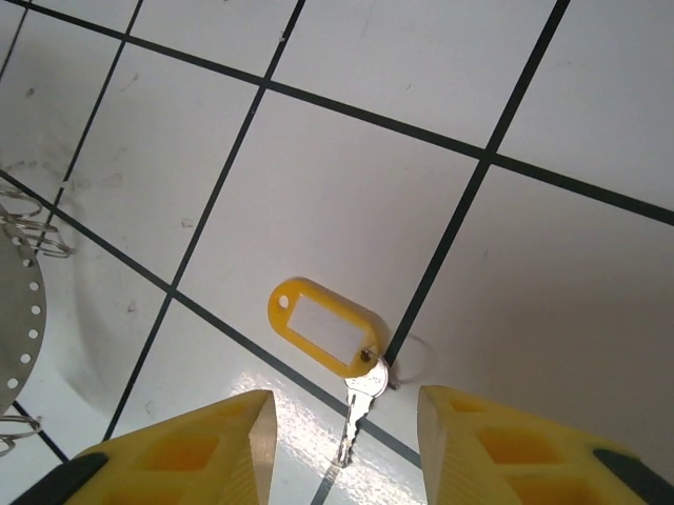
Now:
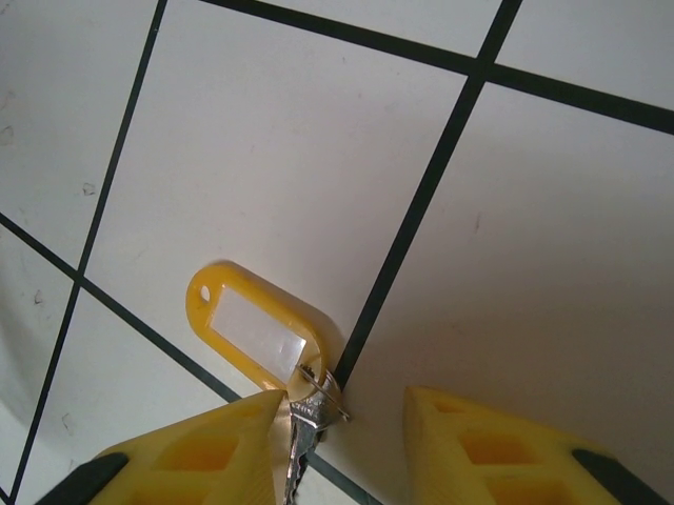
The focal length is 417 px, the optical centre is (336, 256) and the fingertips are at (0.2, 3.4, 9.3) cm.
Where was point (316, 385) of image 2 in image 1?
[371, 365]
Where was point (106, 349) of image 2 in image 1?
[192, 347]
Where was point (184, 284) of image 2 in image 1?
[267, 295]
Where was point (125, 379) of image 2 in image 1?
[208, 370]
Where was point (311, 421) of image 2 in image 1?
[365, 393]
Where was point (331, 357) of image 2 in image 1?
[382, 344]
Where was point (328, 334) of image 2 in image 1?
[379, 328]
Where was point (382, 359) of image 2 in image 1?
[423, 345]
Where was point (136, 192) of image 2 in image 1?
[228, 226]
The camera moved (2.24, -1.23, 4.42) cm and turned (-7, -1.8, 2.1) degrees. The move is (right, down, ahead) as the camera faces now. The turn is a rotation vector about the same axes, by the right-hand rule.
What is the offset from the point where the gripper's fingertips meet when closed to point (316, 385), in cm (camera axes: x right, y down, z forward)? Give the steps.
In image 1: (371, 365)
Lens distortion: small
Without the rotation = (371, 365) rotated by (7, 1.8, -2.1) degrees = (386, 311)
Shift in y = 311 - 385 = -74 px
Pixels from centre = 311 - 256 = 55 px
Depth = (focal length × move down - pixels from centre × move ahead) / shift = (417 × (-1.23) - 55 × 4.42) / (-74) = (-512.91 - 243.1) / (-74) = -756.01 / (-74) = 10.2 cm
Right of the camera = (x - centre x) × depth / focal length = (316 - 336) × 10.2 / 417 = -0.5 cm
Down from the camera = (y - centre y) × depth / focal length = (385 - 256) × 10.2 / 417 = 3.2 cm
From the fingertips = (right, down, depth) - fingertips = (-0.5, 3.2, 10.2) - (0.2, 3.4, 9.3) = (-0.7, -0.2, 0.9) cm
Between the fingers? maybe
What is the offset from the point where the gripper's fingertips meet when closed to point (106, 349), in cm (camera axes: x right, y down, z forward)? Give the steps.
In image 1: (192, 347)
Lens distortion: small
Without the rotation = (192, 347) rotated by (7, 1.8, -2.1) degrees = (212, 299)
Shift in x = 212 - 106 = 106 px
Pixels from centre = 212 - 336 = -124 px
Depth = (focal length × move right - pixels from centre × move ahead) / shift = (417 × 2.24 - (-124) × 4.42) / 106 = (934.08 - (-548.08)) / 106 = 1482.16 / 106 = 14.0 cm
Right of the camera = (x - centre x) × depth / focal length = (106 - 336) × 14.0 / 417 = -7.7 cm
Down from the camera = (y - centre y) × depth / focal length = (349 - 256) × 14.0 / 417 = 3.1 cm
From the fingertips = (right, down, depth) - fingertips = (-7.7, 3.1, 14.0) - (0.2, 3.4, 9.3) = (-7.9, -0.3, 4.7) cm
Between the fingers? no
